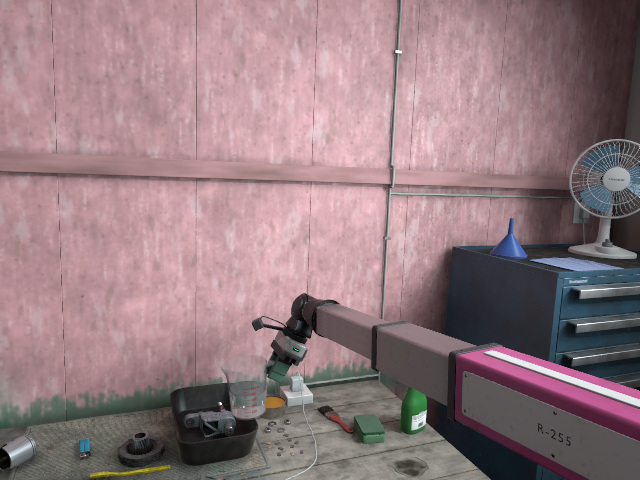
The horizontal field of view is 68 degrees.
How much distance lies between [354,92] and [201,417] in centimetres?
105.0

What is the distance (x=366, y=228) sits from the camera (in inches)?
61.79

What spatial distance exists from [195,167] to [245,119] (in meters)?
0.204

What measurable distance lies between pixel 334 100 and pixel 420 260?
2.042ft

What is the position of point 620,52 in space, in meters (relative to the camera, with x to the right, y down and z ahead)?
(1.179, -0.735, 1.857)

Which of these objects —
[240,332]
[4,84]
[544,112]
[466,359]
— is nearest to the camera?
[466,359]

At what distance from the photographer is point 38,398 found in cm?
128.8

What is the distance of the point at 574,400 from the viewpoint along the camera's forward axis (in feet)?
1.800

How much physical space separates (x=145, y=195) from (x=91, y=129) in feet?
0.704

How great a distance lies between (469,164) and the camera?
5.508 feet

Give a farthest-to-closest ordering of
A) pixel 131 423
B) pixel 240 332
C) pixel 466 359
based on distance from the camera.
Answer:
1. pixel 240 332
2. pixel 131 423
3. pixel 466 359

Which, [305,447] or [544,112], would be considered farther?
[544,112]

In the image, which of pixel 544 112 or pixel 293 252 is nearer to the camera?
pixel 293 252

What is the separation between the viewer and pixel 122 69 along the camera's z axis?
1248mm

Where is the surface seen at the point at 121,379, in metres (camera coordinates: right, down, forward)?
(-0.570, 0.400, 1.358)

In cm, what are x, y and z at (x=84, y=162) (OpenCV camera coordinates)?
(-61.2, -20.2, 123.1)

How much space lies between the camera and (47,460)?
1127 millimetres

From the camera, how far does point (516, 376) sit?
2.037ft

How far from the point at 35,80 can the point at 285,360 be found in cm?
94.0

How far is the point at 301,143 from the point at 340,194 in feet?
0.674

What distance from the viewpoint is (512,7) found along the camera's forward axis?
5.414ft

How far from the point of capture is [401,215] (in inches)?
63.38

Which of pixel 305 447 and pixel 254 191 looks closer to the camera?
pixel 305 447
